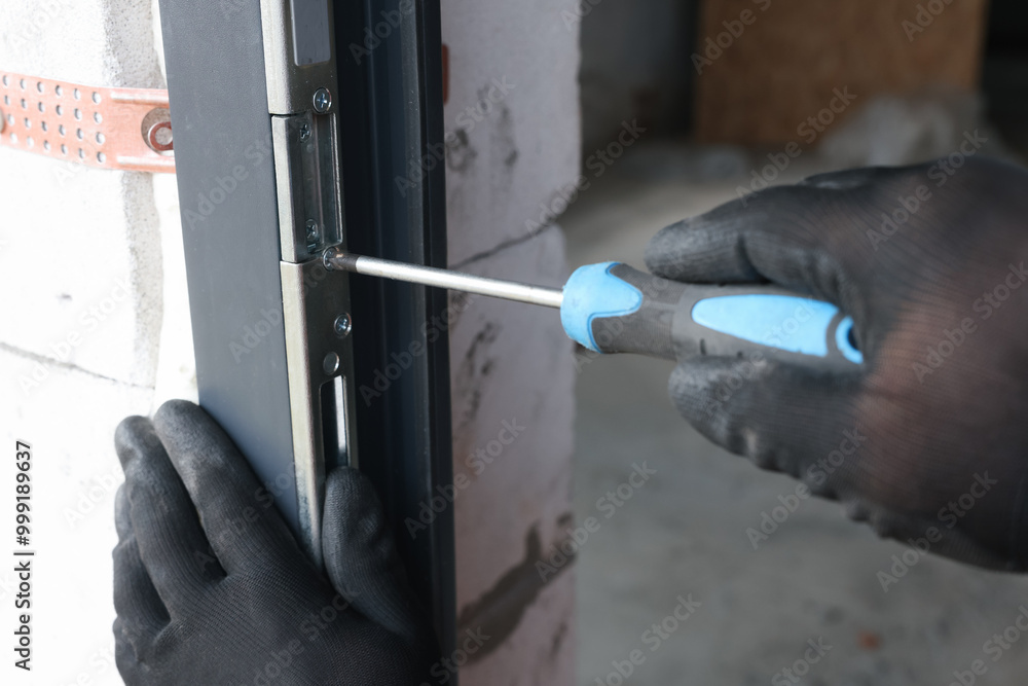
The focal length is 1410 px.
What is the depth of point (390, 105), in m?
0.577
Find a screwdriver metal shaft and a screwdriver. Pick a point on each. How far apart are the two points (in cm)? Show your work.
Screwdriver metal shaft: pixel (443, 279), depth ≈ 54.0 cm
Screwdriver: pixel (656, 314), depth ≈ 50.6 cm
Offset across the image ≈ 8.0 cm
Depth offset = 54.0 − 50.6 = 3.4 cm
Straight-line distance = √(offset across the image² + depth offset²) = √(8.0² + 3.4²) = 8.7 cm
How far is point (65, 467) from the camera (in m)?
0.700
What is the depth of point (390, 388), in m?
0.624
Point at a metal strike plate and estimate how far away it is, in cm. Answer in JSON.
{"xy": [318, 386], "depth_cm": 58.1}
